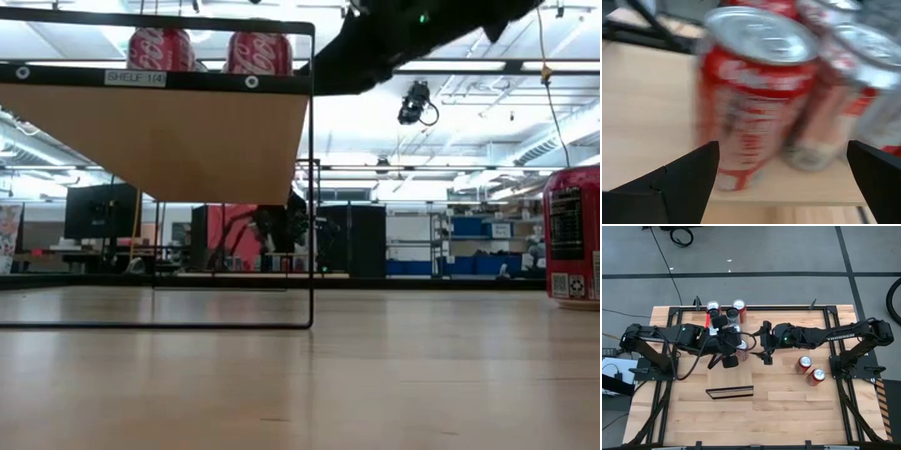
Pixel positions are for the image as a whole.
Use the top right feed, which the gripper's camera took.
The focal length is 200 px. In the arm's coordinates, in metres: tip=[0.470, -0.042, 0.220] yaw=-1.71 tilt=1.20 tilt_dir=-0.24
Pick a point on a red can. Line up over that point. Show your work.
Red can: at (749, 93)
Going straight down, the gripper lands at: (752, 210)
Offset right in the picture ~ -0.025 m
Offset up in the picture ~ 0.016 m
Picture right, in the arm's axes = (cos(yaw), sin(yaw)) = (cos(-1.71), sin(-1.71)) = (-0.139, -0.990)
Picture up, in the arm's axes = (-sin(yaw), cos(yaw)) = (0.990, -0.139)
Move = offset right * picture right + offset up * picture up = -0.025 * (-0.139, -0.990) + 0.016 * (0.990, -0.139) = (0.019, 0.023) m
Target = tip + move = (0.470, -0.042) + (0.019, 0.023) = (0.489, -0.019) m
Distance to move = sqrt(0.019**2 + 0.023**2) = 0.030 m
Already lined up (within 0.02 m)? 0.030 >= 0.02, so no
